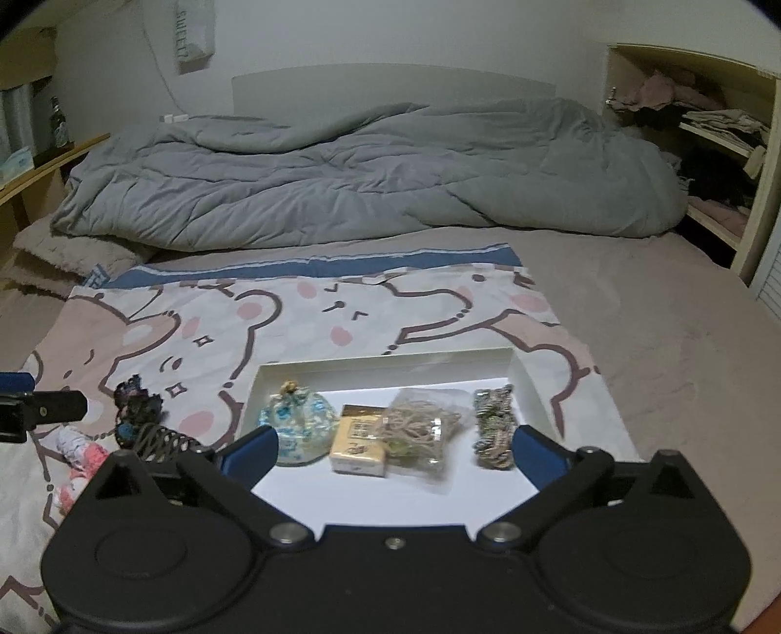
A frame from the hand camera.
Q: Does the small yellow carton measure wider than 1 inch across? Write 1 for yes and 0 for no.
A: 1
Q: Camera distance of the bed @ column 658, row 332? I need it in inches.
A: 21.4 inches
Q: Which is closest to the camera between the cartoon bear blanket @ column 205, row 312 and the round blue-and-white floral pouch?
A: the round blue-and-white floral pouch
